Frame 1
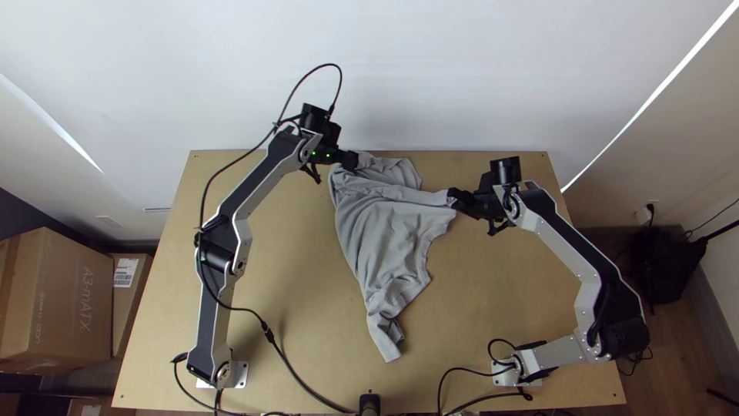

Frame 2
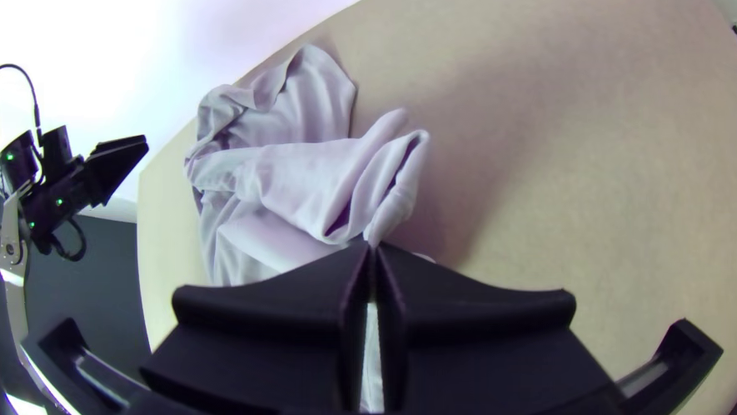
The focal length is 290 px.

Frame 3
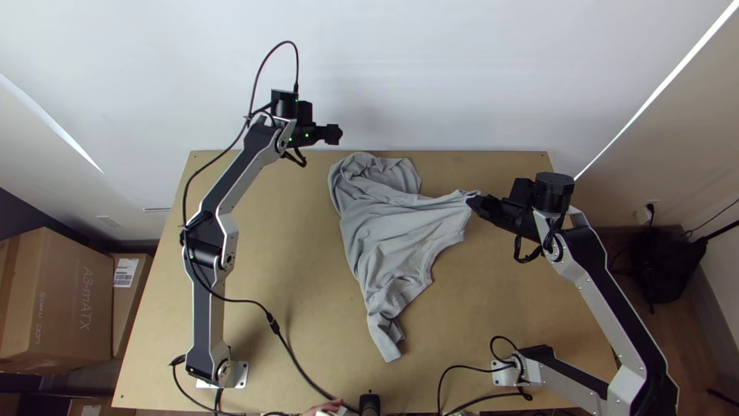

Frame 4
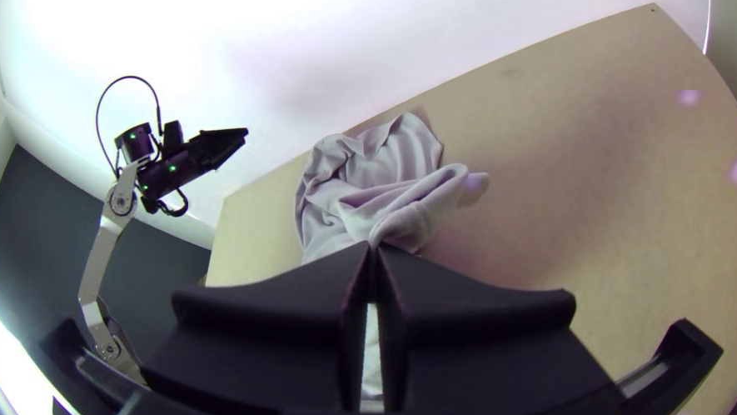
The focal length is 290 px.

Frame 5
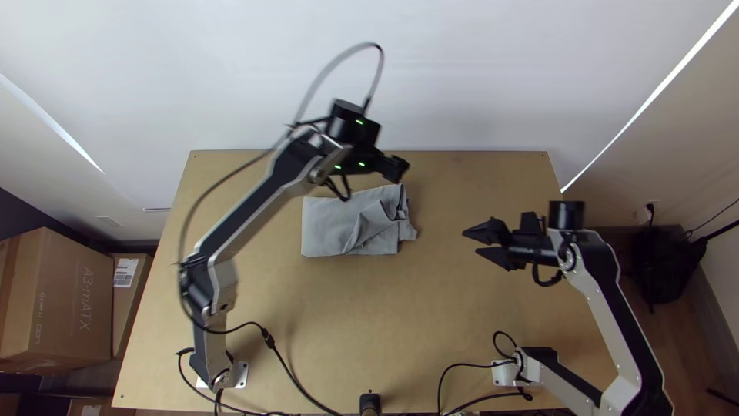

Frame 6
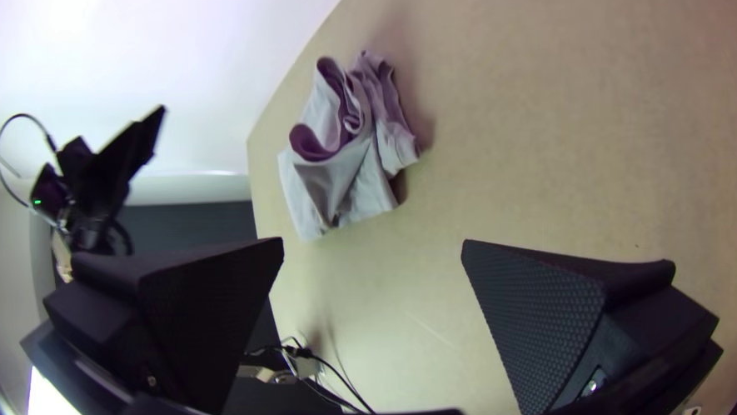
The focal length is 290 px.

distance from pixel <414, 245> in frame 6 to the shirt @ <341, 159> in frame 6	13.5 centimetres
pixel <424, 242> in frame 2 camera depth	21.8 centimetres
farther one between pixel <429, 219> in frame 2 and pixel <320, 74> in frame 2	Pixel <320, 74> in frame 2
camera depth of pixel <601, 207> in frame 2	15.0 centimetres
